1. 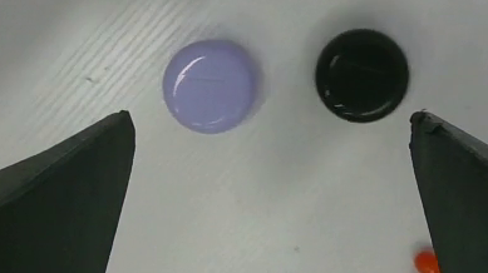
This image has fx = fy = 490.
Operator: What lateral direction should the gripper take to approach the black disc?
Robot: right
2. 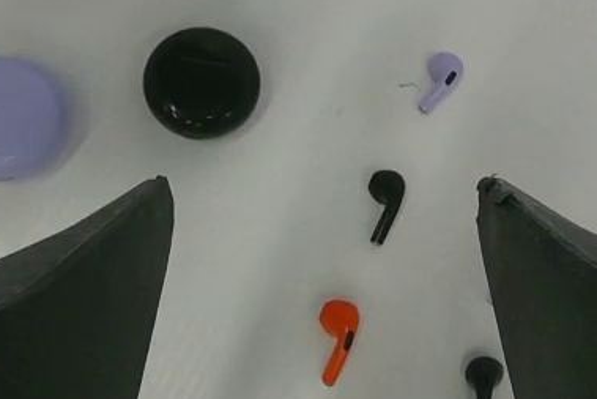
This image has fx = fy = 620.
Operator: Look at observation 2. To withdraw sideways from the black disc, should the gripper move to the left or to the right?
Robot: right
